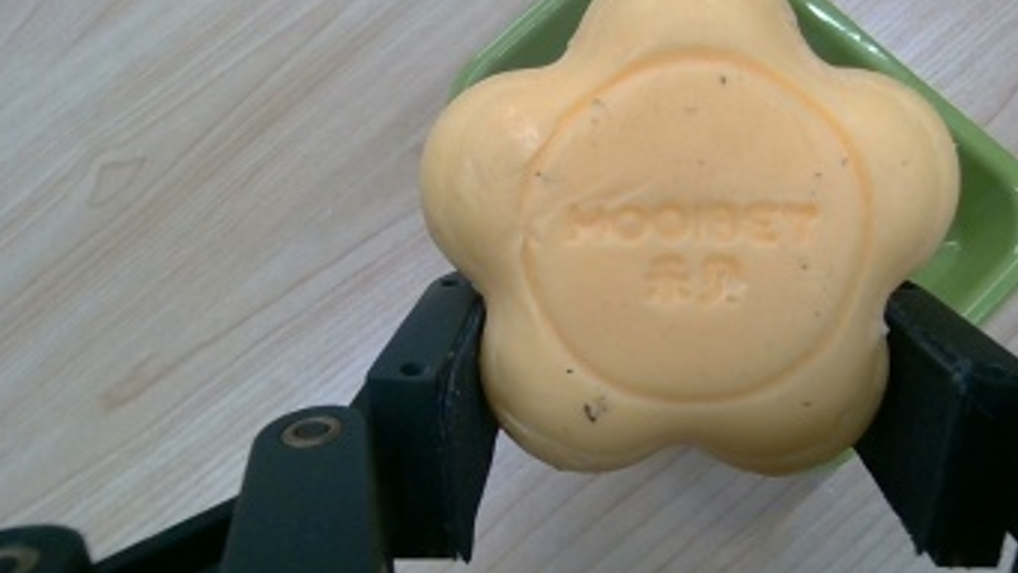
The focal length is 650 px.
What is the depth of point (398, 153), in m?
0.19
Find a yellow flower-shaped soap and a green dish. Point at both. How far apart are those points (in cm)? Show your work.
Yellow flower-shaped soap: pixel (694, 186), depth ≈ 6.0 cm
Green dish: pixel (974, 273), depth ≈ 14.6 cm
Gap across the image ≈ 7.6 cm
Depth gap = 14.6 - 6.0 = 8.6 cm
Straight-line distance = √(gap across the image² + depth gap²) = √(7.6² + 8.6²) = 11.5 cm
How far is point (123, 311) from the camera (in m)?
0.19
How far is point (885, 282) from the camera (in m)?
0.07
